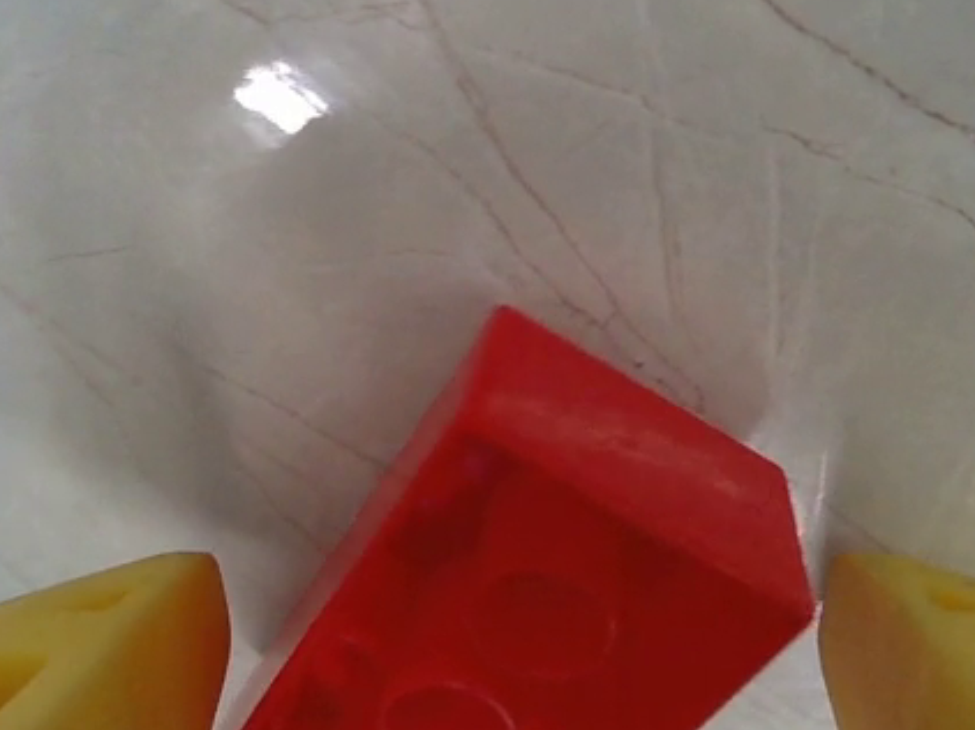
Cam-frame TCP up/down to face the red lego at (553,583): Up.
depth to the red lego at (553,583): 3 inches.
